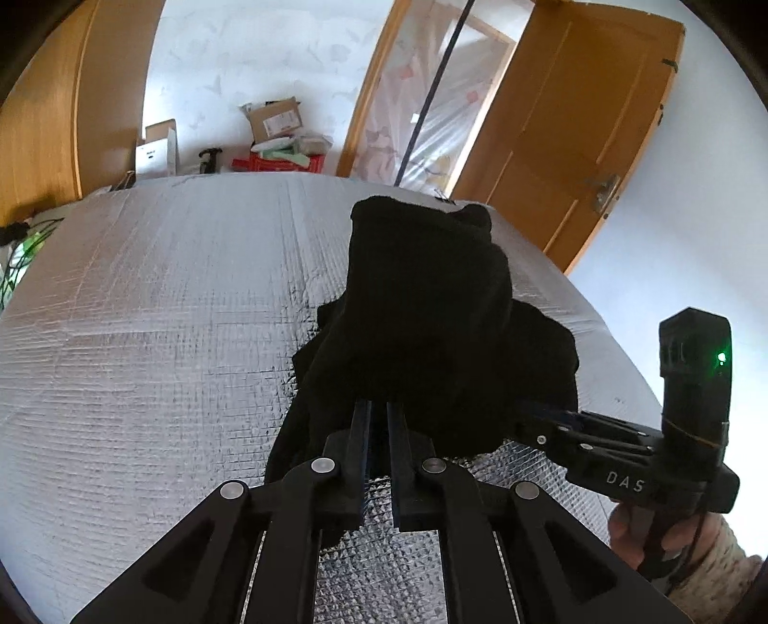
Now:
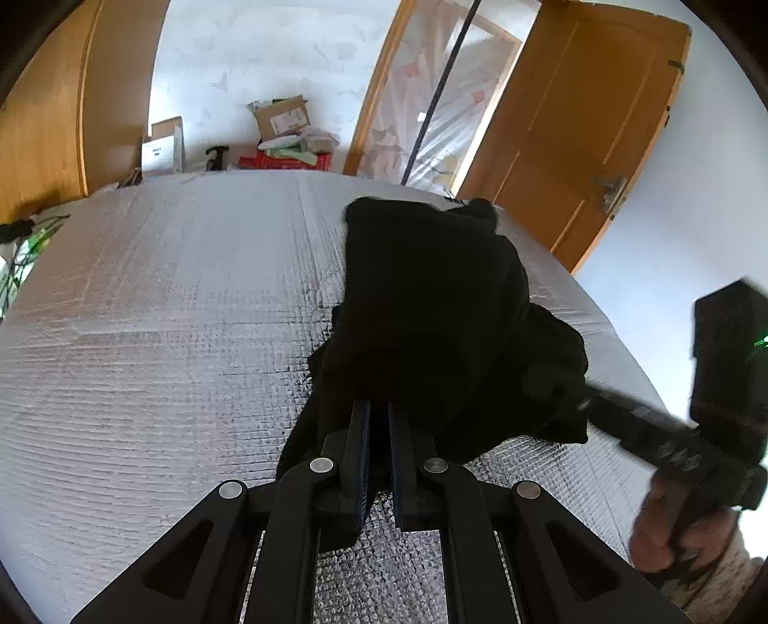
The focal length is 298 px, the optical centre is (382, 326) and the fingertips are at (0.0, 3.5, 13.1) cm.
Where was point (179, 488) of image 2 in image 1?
[165, 486]
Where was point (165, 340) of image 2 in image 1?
[154, 340]
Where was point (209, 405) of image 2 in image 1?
[195, 404]
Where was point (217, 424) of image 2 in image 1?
[203, 423]
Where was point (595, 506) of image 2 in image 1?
[589, 503]
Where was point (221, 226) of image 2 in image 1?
[211, 228]
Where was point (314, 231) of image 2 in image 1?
[302, 233]
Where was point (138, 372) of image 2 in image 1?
[128, 373]
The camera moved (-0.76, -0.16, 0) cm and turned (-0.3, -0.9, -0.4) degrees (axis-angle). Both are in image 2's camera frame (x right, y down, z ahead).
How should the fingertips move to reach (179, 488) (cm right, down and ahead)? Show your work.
Same point in image 1: (165, 486)
Lens distortion: too large to triangulate
Depth by eye ≈ 11.3 cm
Right of the camera ≈ -10.8 cm
Down from the camera ≈ 8.6 cm
Offset = (right, down, depth) - fingertips = (-10.8, 8.6, 11.3) - (0.0, 3.5, 13.1) = (-10.8, 5.1, -1.8) cm
Would closing now pinch that exact spot? no
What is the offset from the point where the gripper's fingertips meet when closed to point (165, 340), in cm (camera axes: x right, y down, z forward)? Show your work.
Same point in image 1: (154, 340)
Lens distortion: too large to triangulate
Depth by eye ≈ 16.8 cm
Right of the camera ≈ -15.2 cm
Down from the camera ≈ 0.9 cm
Offset = (right, down, depth) - fingertips = (-15.2, 0.9, 16.8) - (0.0, 3.5, 13.1) = (-15.2, -2.6, 3.7) cm
Would closing now pinch that exact spot? no
